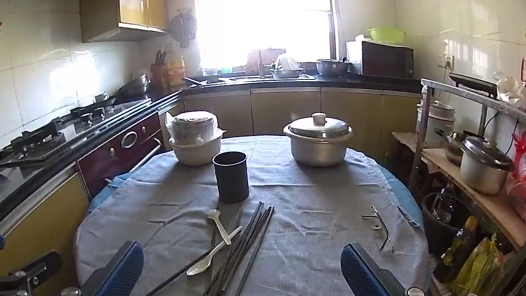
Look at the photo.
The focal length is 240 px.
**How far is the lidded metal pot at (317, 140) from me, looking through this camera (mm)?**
~635 mm

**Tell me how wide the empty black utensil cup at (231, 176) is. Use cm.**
~7.4 cm

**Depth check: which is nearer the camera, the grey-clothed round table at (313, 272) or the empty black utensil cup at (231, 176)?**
The grey-clothed round table

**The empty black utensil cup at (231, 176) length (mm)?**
~127 mm

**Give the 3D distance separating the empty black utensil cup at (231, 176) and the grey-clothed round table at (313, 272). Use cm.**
~27.7 cm

